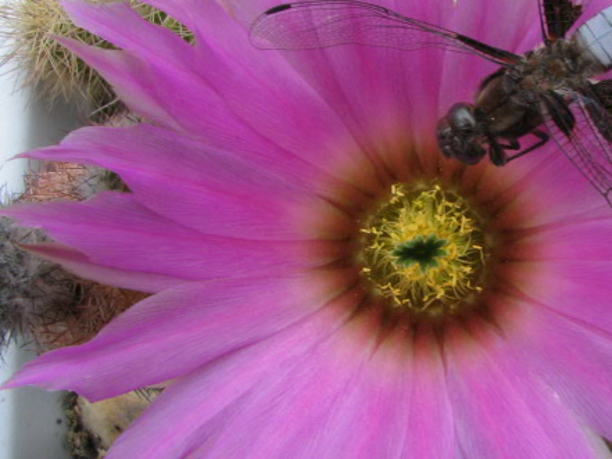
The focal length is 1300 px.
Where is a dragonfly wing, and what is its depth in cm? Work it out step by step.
Position in the image: (358, 31)
Edges: (256, 20), (519, 58)
Apparent size = sqrt((519 - 256)^2 + (58 - 20)^2) = 266 px
Physical size: about 3.6 cm
Depth = focal length * physical size / apparent size = 1300 * 3.6 / 266 = 17.6 cm
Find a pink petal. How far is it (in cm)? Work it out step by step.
Position in the image: (181, 333)
Edges: (9, 386), (328, 289)
Apparent size = sqrt((328 - 9)^2 + (386 - 289)^2) = 333 px
Physical size: about 4.5 cm
Depth = focal length * physical size / apparent size = 1300 * 4.5 / 333 = 17.6 cm
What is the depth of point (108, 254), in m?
0.17
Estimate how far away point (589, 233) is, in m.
0.19
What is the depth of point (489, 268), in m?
0.22
